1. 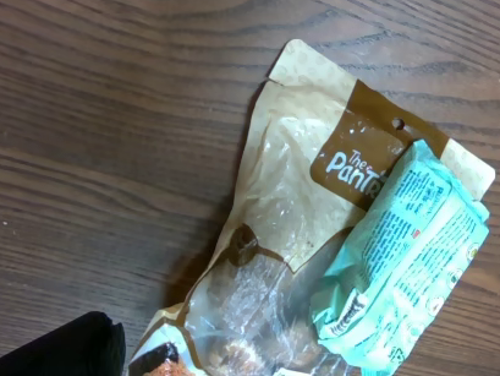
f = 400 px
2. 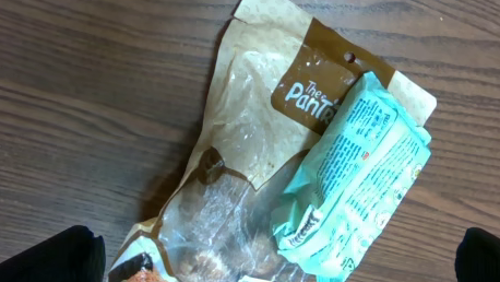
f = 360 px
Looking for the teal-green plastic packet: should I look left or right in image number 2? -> right
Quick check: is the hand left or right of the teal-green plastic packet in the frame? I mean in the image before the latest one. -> left
